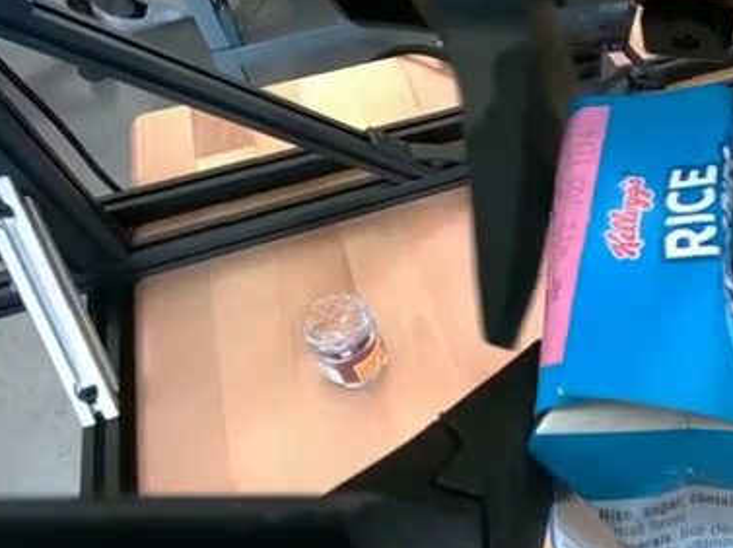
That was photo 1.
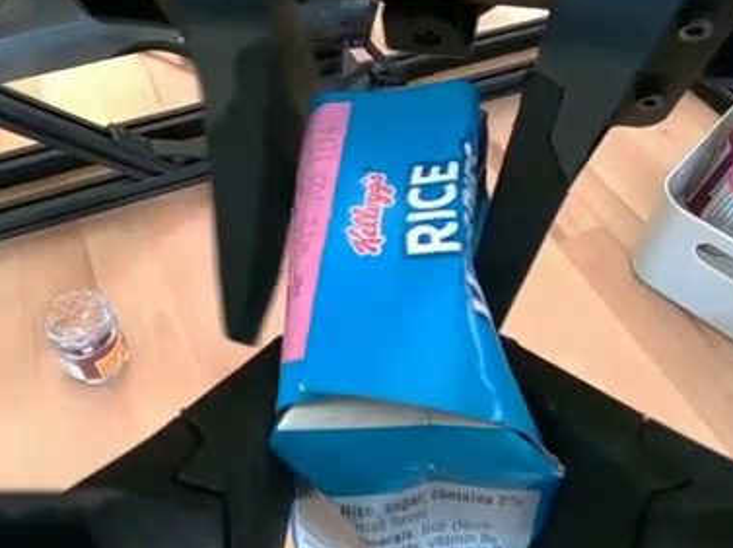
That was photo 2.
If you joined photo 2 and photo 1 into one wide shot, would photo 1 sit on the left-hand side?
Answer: yes
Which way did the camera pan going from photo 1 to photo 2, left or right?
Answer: right
